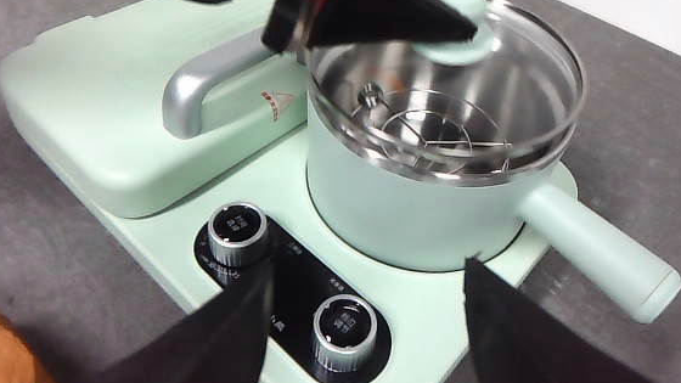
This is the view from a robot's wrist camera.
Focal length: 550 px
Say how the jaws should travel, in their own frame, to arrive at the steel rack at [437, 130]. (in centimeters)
right 4.6, down 5.0, forward 24.0
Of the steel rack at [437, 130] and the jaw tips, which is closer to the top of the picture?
The steel rack at [437, 130]
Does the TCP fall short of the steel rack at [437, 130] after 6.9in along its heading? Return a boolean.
True
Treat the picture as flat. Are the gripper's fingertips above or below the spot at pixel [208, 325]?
Above
